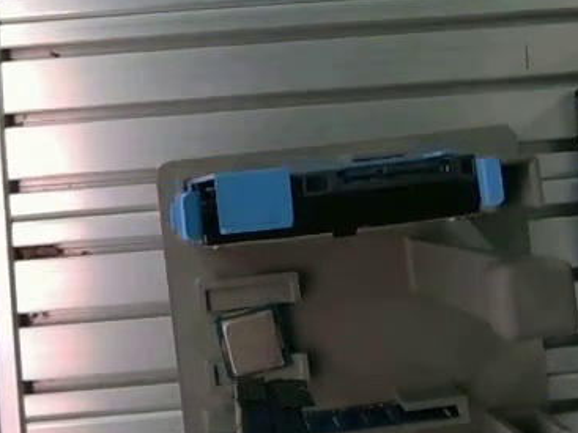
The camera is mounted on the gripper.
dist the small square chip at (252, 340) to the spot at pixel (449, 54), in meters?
0.210 m
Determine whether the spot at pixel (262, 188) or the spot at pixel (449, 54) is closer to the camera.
the spot at pixel (262, 188)
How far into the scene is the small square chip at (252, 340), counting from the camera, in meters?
0.359 m
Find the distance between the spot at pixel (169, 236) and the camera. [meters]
0.364 m
